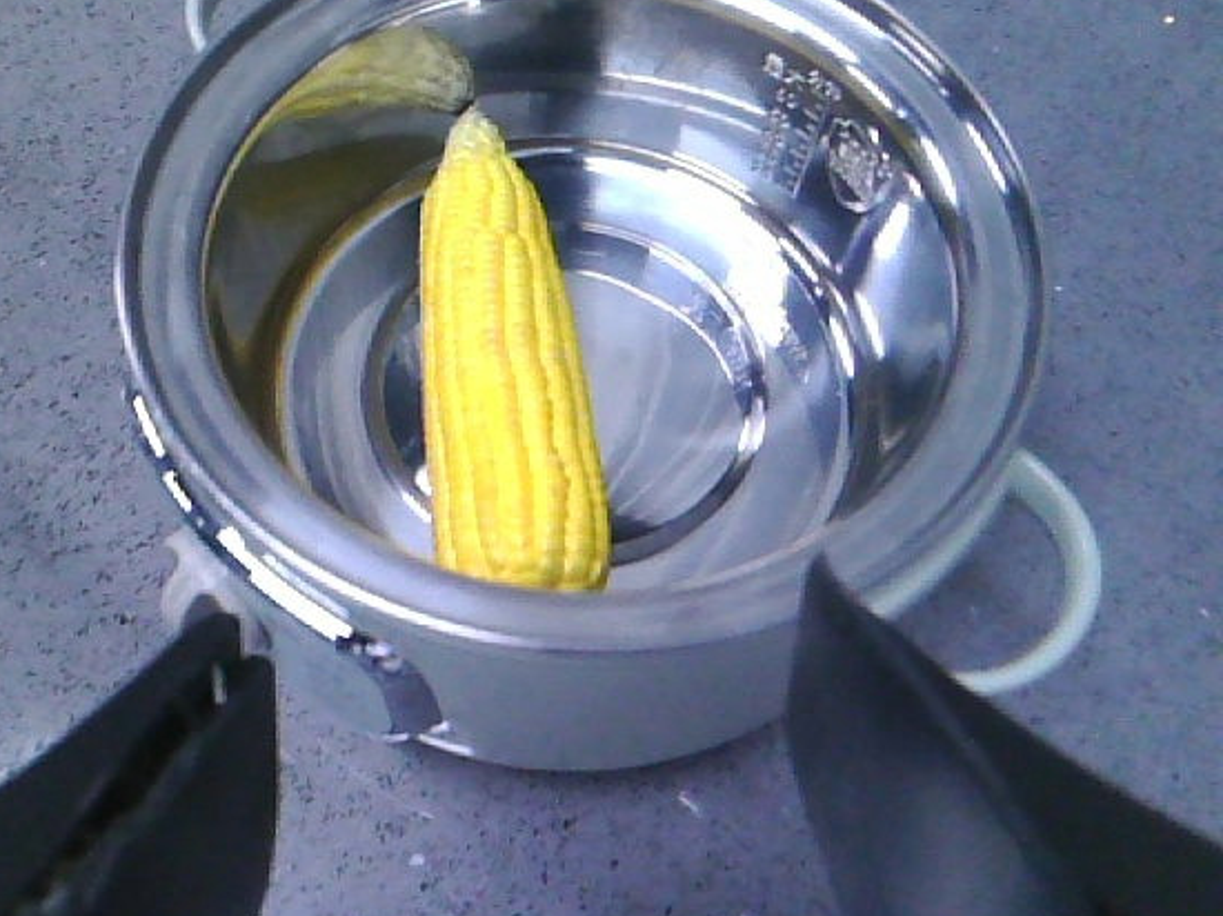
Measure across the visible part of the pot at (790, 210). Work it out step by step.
Real size ≈ 23.2 cm
Edges: (131, 403), (1038, 245)
Size in pixels = sqrt((1038 - 131)^2 + (403 - 245)^2) = 921 px
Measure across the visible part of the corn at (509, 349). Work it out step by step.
Real size ≈ 4.5 cm
Edges: (423, 357), (576, 344)
Size in pixels = sqrt((576 - 423)^2 + (357 - 344)^2) = 154 px
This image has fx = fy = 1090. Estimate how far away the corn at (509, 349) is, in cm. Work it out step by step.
Distance from the camera = focal length * real size / size in pixels = 1090 * 4.5 / 154 = 31.9 cm
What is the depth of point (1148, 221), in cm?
46.4
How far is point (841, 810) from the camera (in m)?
0.101
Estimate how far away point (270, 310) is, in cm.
33.9
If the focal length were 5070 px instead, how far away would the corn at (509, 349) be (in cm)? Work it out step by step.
Distance from the camera = focal length * real size / size in pixels = 5070 * 4.5 / 154 = 148.1 cm
